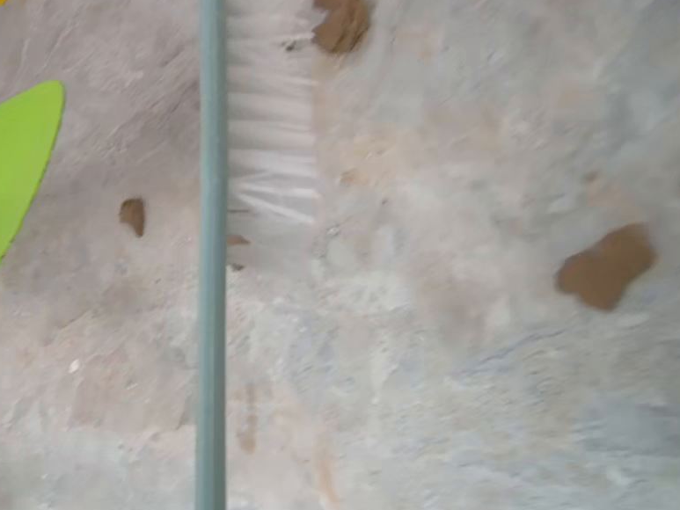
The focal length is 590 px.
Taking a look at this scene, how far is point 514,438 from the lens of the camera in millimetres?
231

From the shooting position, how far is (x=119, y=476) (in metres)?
0.314

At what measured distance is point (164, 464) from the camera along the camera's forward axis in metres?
0.300

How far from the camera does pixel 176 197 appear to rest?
32.9cm

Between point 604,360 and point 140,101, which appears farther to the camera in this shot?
point 140,101

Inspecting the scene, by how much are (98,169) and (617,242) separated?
0.961ft

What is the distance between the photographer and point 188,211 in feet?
1.062

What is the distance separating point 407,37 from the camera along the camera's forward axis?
27.8cm

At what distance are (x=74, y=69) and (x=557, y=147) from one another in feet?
1.087

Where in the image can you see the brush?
(208,219)

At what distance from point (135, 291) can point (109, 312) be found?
0.079ft

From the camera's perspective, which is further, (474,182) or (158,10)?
(158,10)

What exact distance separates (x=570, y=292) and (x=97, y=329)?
255mm

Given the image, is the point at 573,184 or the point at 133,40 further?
the point at 133,40

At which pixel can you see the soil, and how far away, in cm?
(338,9), 29.3 cm

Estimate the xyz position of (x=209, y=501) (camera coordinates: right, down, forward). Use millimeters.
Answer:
(-17, 30, 76)

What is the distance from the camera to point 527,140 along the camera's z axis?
0.810 ft

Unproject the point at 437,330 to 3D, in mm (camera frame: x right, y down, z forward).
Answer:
(34, 28, 250)

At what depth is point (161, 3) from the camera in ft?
1.202
